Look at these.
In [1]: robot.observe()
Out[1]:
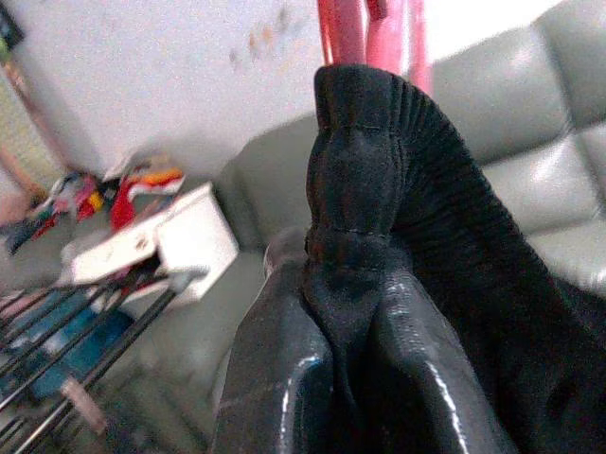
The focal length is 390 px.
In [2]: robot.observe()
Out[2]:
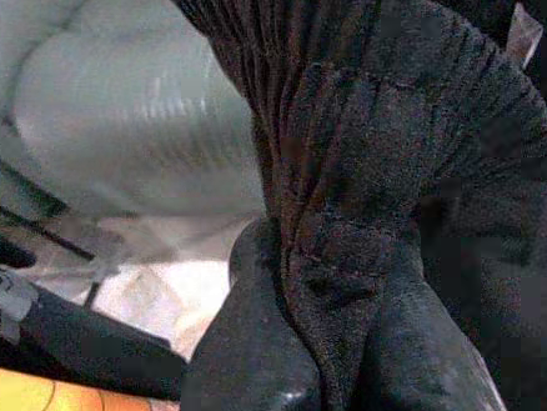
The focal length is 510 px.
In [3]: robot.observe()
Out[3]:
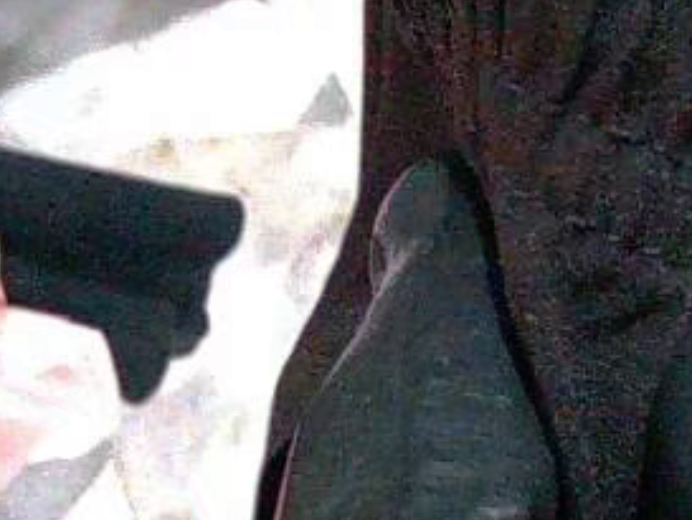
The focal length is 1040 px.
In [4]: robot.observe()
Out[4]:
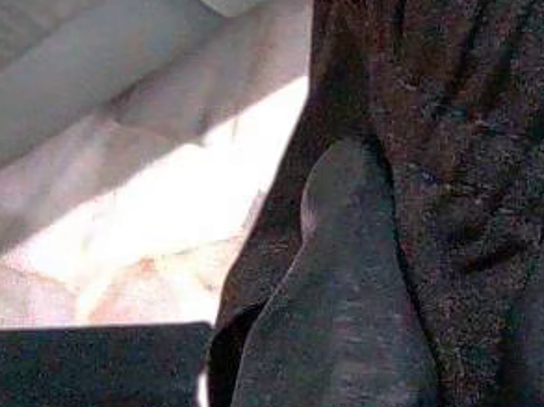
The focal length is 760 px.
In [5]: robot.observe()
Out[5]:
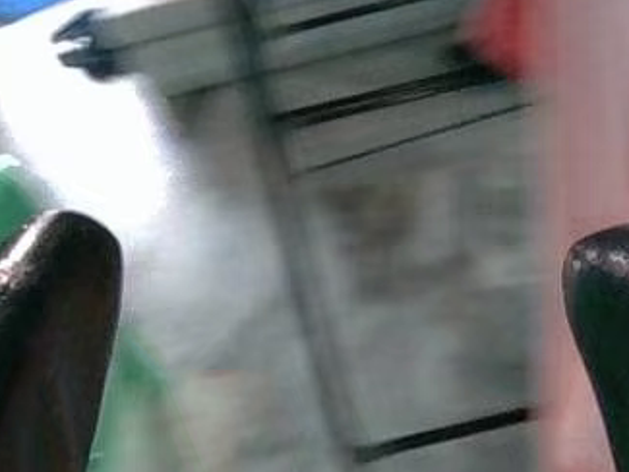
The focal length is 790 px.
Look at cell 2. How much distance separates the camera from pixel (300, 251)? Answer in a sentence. The depth at pixel (300, 251) is 6.3 cm.
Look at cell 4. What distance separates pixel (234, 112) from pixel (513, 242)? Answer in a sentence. The direct distance between pixel (234, 112) and pixel (513, 242) works out to 91.8 cm.
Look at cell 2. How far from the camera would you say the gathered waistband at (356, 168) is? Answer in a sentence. The distance between the lens and the gathered waistband at (356, 168) is 6.1 cm.
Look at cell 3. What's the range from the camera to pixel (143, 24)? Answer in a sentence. The estimated depth of pixel (143, 24) from the camera is 99.5 cm.
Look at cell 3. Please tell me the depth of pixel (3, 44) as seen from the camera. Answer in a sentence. The distance between the lens and pixel (3, 44) is 107.3 cm.
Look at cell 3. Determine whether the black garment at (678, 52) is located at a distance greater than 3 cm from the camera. yes
